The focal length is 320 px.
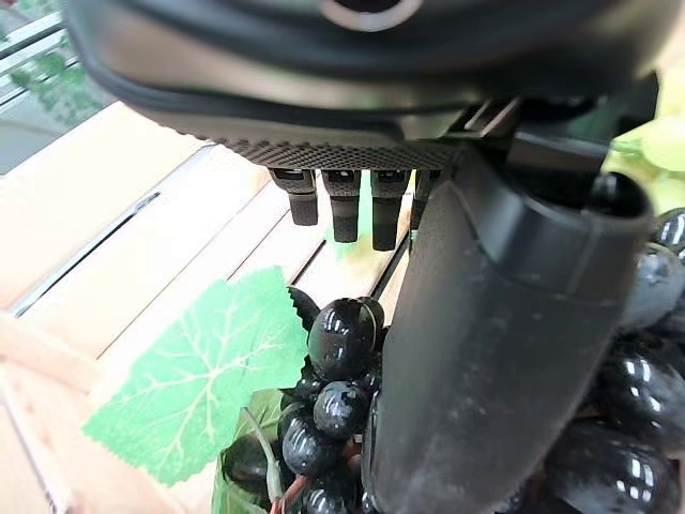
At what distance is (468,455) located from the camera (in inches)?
2.43

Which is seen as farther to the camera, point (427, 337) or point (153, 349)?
point (153, 349)

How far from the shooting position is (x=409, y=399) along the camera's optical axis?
68 mm

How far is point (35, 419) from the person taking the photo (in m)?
0.12

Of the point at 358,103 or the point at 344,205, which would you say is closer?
the point at 358,103

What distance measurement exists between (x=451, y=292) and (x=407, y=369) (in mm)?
24

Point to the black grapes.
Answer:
(343, 333)

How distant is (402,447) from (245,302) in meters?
0.08

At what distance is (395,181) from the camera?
11.3 centimetres

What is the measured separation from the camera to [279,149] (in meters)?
0.07

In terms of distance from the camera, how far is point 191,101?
0.05 meters

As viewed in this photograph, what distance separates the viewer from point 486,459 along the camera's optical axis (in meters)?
0.06

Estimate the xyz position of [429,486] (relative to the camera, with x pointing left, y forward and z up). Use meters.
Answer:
(-0.014, 0.068, -0.045)

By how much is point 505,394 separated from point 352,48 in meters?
0.06

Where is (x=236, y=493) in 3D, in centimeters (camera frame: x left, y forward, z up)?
(4.0, 10.4, -7.2)

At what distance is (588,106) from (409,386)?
0.189 ft

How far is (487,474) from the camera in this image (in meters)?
0.06
